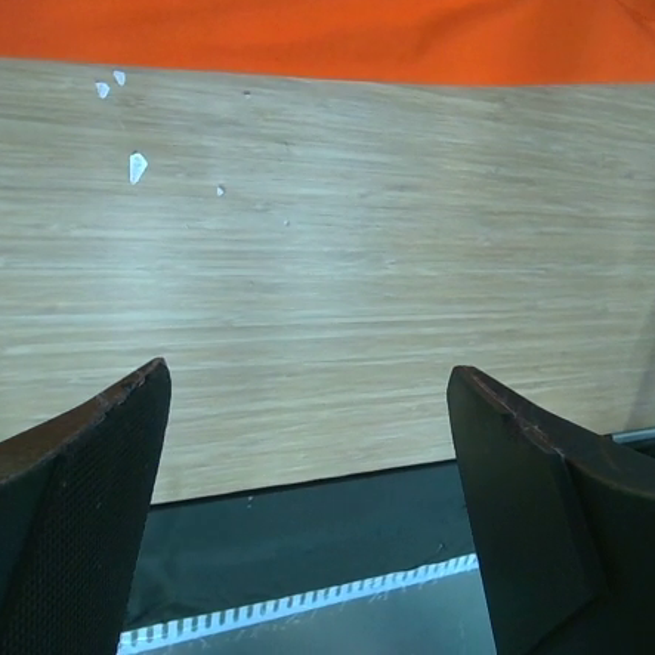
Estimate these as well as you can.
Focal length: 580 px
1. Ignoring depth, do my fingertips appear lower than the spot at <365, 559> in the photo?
No.
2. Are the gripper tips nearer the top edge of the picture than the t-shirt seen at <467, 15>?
No.
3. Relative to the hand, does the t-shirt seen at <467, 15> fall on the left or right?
Easy: right.
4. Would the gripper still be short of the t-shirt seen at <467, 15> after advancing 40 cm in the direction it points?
no
